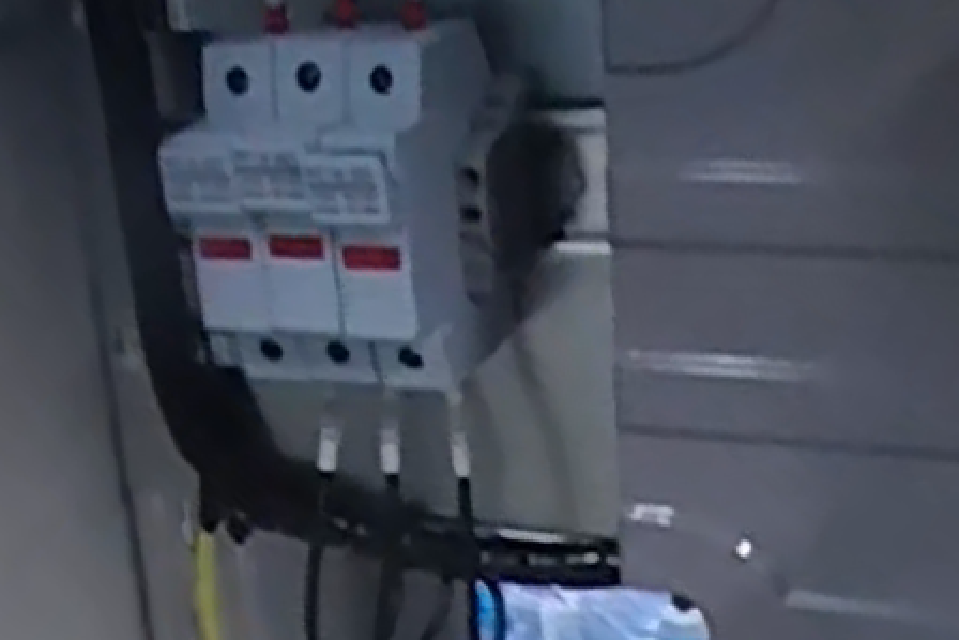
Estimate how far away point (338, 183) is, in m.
0.334
